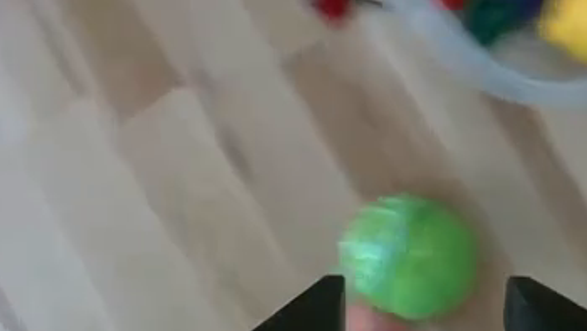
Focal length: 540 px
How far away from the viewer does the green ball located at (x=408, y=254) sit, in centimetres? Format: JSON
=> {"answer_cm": 19.9}
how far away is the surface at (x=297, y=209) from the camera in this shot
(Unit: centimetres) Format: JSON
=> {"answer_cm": 25.2}
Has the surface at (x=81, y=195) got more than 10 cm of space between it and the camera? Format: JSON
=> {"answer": true}
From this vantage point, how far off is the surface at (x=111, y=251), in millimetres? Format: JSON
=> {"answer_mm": 274}
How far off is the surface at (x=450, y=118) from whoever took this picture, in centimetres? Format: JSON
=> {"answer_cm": 23.7}
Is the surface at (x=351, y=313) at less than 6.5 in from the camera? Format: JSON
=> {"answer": false}
